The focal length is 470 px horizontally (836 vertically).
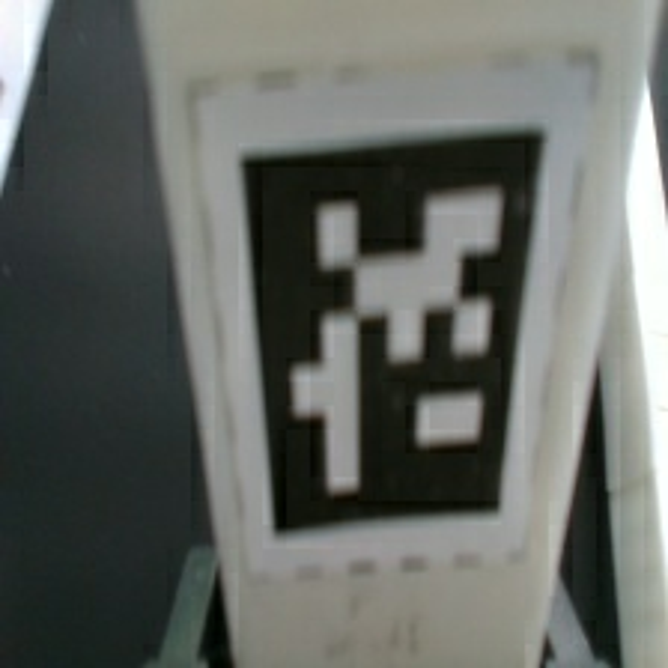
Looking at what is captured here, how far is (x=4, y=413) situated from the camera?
19.7 centimetres

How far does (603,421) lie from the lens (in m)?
0.225

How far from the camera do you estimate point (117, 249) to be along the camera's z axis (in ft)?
0.715

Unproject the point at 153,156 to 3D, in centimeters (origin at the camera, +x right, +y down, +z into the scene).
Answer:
(-9.0, -4.7, 23.0)

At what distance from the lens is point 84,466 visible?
0.197 metres

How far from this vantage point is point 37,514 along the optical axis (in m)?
0.191

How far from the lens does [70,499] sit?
7.61 inches

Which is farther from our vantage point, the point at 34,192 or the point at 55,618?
the point at 34,192

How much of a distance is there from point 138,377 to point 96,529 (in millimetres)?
38

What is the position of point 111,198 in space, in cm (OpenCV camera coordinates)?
(-10.7, -3.5, 22.3)

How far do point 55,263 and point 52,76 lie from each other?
0.059 meters

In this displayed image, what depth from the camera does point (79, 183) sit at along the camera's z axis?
0.731ft

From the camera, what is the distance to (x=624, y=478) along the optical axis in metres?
0.212

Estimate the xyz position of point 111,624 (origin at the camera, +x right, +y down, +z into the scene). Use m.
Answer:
(-0.089, 0.065, 0.185)

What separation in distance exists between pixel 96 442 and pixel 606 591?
223 millimetres

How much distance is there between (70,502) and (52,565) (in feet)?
0.048

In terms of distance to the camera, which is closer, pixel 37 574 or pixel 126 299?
pixel 37 574

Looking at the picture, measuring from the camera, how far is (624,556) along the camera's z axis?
0.209m

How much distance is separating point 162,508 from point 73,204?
0.093m
